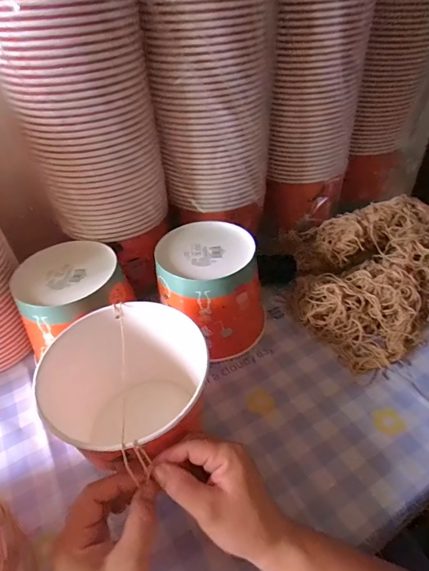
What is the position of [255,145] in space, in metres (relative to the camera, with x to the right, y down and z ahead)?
(0.058, -0.199, 0.531)

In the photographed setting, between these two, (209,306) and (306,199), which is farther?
(306,199)

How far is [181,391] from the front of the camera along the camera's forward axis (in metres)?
0.405

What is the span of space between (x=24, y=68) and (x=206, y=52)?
194 mm

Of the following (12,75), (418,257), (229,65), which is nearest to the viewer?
(12,75)

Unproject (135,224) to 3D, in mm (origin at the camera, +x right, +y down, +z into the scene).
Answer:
(-109, -84, 515)

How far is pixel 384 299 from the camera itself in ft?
1.694

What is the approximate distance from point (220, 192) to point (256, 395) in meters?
0.287

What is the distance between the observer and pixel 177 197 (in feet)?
1.839

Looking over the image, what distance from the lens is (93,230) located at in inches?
20.04

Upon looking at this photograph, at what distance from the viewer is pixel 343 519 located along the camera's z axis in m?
0.365

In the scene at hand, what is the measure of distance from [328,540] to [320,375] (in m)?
0.206

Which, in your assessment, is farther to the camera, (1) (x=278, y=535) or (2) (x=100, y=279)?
(2) (x=100, y=279)

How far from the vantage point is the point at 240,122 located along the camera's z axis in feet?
1.592

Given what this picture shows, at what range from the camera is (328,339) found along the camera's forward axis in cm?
53.0

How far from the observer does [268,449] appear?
420mm

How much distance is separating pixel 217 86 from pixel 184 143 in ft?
0.274

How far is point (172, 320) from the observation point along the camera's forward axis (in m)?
0.398

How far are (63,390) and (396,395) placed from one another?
389 mm

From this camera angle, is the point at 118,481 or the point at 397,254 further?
the point at 397,254

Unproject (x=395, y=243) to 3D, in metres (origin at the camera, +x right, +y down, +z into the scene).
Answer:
(0.291, -0.067, 0.600)

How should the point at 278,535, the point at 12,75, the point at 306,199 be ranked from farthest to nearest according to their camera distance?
the point at 306,199 → the point at 12,75 → the point at 278,535

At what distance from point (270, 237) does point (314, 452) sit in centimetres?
34.4
